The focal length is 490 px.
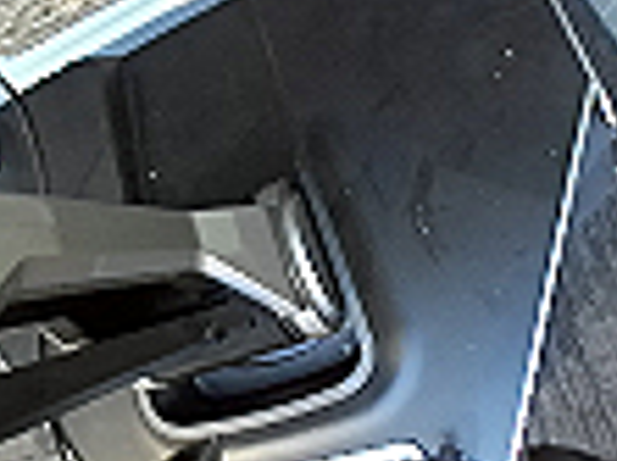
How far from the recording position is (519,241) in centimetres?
37.3

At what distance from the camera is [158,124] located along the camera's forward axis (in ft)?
1.745

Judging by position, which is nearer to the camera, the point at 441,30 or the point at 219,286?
the point at 219,286

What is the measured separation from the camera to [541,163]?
375mm

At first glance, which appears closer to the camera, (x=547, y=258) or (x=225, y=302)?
(x=225, y=302)

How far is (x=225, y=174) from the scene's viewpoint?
0.488m

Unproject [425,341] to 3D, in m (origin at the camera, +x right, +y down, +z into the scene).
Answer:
(0.092, 0.088, 0.385)

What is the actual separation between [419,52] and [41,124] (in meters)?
0.416

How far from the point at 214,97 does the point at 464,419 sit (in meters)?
0.387

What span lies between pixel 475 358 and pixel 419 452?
0.279 feet

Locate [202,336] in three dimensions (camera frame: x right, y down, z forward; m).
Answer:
(-0.055, 0.055, 0.251)

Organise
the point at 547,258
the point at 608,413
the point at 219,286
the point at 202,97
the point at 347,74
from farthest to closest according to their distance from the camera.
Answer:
1. the point at 608,413
2. the point at 202,97
3. the point at 347,74
4. the point at 547,258
5. the point at 219,286

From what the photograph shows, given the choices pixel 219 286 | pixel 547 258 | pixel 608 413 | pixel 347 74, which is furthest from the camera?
pixel 608 413

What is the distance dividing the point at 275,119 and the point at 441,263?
0.708 feet

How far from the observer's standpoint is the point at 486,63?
1.304ft

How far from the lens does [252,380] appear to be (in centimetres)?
46.2

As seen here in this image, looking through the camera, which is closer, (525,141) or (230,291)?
(230,291)

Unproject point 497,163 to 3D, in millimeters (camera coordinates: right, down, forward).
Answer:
(149, -53, 385)

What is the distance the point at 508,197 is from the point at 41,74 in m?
0.739

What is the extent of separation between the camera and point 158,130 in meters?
0.530

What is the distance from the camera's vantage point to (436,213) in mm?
395

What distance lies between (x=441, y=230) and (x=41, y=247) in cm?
30.3

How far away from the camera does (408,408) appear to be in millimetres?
382
